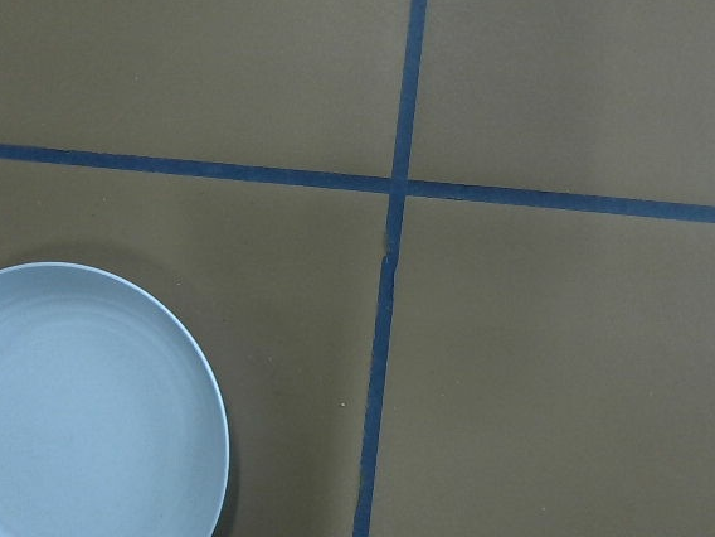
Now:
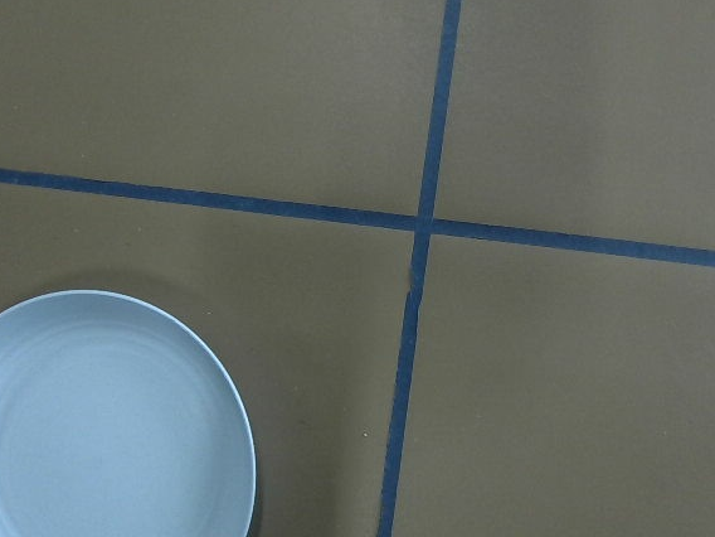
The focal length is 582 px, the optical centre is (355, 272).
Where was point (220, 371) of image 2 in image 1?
[190, 342]
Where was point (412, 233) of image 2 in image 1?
[386, 196]
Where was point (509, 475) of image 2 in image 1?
[491, 442]
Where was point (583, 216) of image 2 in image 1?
[563, 173]
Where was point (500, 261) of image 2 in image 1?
[478, 222]
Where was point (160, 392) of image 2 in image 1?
[131, 367]
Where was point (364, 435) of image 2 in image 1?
[341, 405]
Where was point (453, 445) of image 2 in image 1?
[433, 413]
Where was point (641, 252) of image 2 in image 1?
[624, 209]
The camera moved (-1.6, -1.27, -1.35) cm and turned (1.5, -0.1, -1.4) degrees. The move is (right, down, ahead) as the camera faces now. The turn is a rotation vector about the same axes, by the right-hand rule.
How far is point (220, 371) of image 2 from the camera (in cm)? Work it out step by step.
Match in image 1: (190, 342)
Lens distortion: small
With the camera's turn undone = (190, 342) rotated by (-1.5, 0.1, 1.4) degrees = (189, 353)
Shift in x = 189 - 220 = -31 px
Pixels from centre = 189 - 355 = -166 px
Depth = (focal length · move right - pixels from centre · move ahead) / shift = (582 · (-1.6) - (-166) · (-1.35)) / (-31) = (-931.2 - 224.1) / (-31) = -1155.3 / (-31) = 37.3 cm
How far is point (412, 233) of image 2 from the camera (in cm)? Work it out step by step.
Match in image 1: (386, 196)
Lens distortion: small
With the camera's turn undone = (386, 196) rotated by (-1.5, 0.1, 1.4) degrees = (389, 212)
Shift in x = 389 - 412 = -23 px
Pixels from centre = 389 - 355 = 34 px
Depth = (focal length · move right - pixels from centre · move ahead) / shift = (582 · (-1.6) - 34 · (-1.35)) / (-23) = (-931.2 - (-45.9)) / (-23) = -885.3 / (-23) = 38.5 cm
